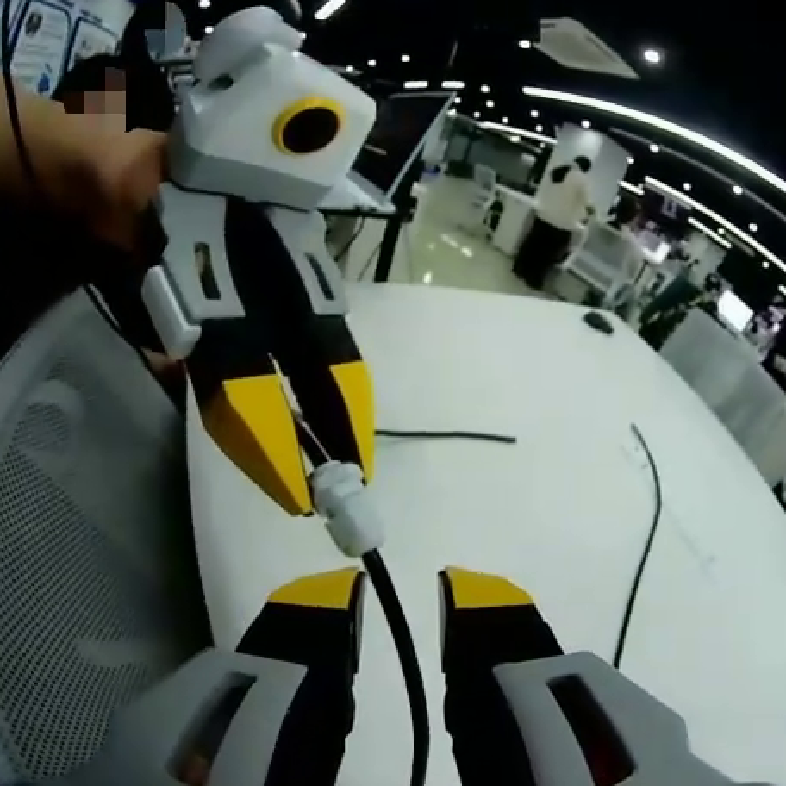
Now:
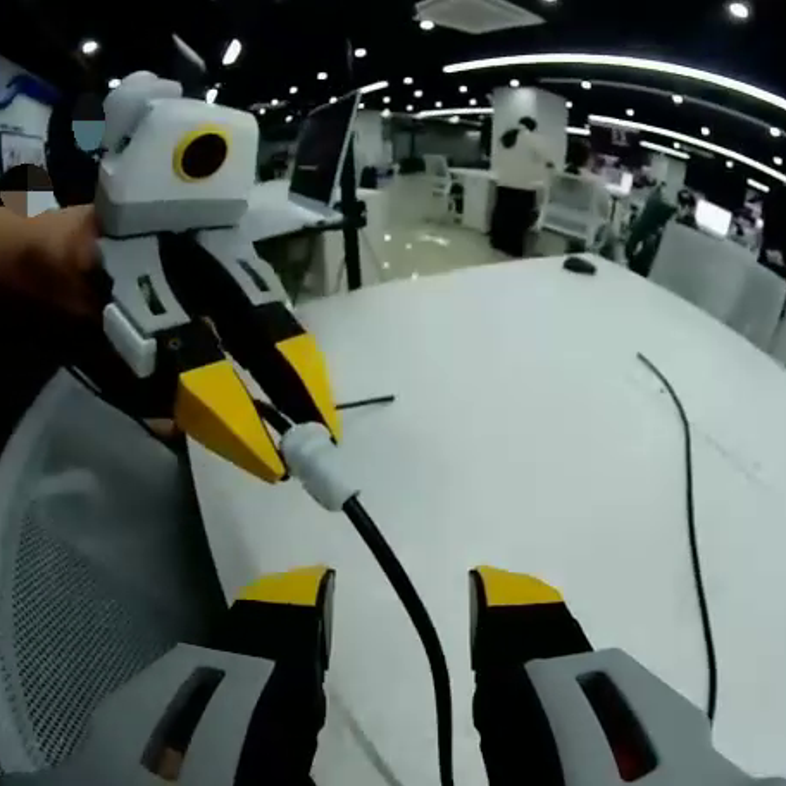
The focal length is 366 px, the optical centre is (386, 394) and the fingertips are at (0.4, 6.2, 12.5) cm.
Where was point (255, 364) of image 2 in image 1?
[303, 383]
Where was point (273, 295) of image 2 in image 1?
[336, 306]
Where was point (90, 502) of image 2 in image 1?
[79, 438]
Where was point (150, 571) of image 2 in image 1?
[127, 524]
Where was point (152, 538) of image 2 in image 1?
[133, 485]
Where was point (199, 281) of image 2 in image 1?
[261, 267]
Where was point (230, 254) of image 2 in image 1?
[299, 243]
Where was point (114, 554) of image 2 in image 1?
[93, 500]
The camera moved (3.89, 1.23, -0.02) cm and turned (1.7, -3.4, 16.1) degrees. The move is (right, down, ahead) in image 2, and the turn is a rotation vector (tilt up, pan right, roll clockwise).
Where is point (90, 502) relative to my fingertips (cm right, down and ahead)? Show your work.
In image 1: (79, 438)
Lens distortion: too large to triangulate
Depth ≈ 20.9 cm
Right of the camera ≈ -23.4 cm
Down from the camera ≈ 8.5 cm
Offset = (right, down, depth) − fingertips = (-23.4, 8.5, 20.9) − (0.4, 6.2, 12.5) = (-23.8, 2.3, 8.4) cm
If I closed now, would that point be between the fingertips? no
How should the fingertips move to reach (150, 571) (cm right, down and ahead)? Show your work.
In image 1: (127, 524)
Lens distortion: too large to triangulate
Depth ≈ 22.4 cm
Right of the camera ≈ -19.0 cm
Down from the camera ≈ 14.2 cm
Offset = (right, down, depth) − fingertips = (-19.0, 14.2, 22.4) − (0.4, 6.2, 12.5) = (-19.4, 8.0, 9.9) cm
If I closed now, would that point be between the fingertips? no
